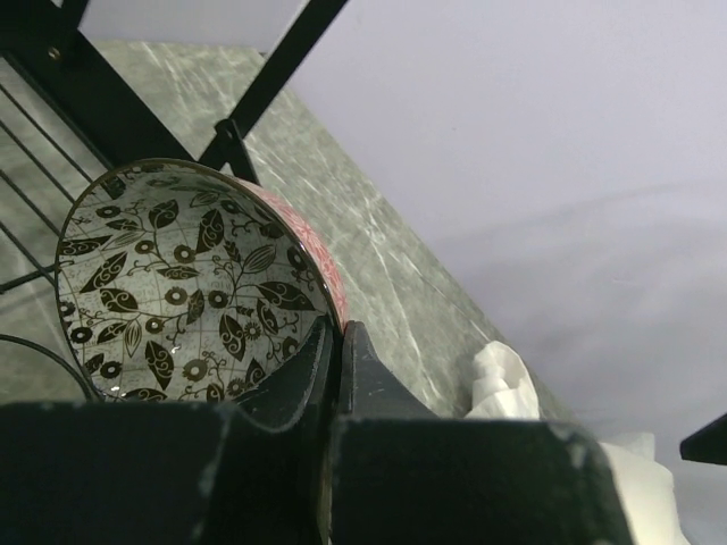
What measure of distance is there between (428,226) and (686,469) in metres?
0.453

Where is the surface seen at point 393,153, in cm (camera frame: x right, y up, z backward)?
(3.7, 14.0, -51.3)

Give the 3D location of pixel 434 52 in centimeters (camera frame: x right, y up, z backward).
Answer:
(7.5, 23.1, -45.8)

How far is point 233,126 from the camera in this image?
0.218 meters

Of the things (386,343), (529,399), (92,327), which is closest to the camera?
(92,327)

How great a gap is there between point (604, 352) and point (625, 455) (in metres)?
0.121

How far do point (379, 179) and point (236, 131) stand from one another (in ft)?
1.062

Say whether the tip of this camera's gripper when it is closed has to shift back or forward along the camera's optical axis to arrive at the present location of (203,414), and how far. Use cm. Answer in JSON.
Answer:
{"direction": "back", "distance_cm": 11.6}

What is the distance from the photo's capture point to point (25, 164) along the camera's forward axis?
0.234 metres

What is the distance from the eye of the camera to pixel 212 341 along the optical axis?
19.1 centimetres

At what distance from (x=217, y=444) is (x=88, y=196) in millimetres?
158

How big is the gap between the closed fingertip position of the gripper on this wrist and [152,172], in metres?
0.089

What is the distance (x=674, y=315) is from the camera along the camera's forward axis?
1.569 ft

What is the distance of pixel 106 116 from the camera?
24.5cm

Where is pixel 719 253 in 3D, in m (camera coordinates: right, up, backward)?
(0.358, 0.022, -0.440)

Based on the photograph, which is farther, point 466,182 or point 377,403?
point 466,182

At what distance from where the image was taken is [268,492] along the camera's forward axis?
5.1cm

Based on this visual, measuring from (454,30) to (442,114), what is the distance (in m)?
0.081

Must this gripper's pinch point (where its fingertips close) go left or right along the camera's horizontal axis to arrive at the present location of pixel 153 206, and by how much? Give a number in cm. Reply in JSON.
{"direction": "left", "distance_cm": 7.6}

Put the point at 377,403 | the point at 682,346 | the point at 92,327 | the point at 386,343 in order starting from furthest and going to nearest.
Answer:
1. the point at 682,346
2. the point at 386,343
3. the point at 92,327
4. the point at 377,403

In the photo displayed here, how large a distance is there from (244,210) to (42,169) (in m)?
0.144

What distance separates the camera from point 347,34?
0.482 metres

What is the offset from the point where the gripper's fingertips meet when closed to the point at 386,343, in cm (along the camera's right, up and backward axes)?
(2.6, -3.9, -21.8)

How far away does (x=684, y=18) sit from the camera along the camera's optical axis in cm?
37.8

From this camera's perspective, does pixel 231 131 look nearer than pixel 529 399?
Yes

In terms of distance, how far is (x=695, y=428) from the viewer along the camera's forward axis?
1.721ft
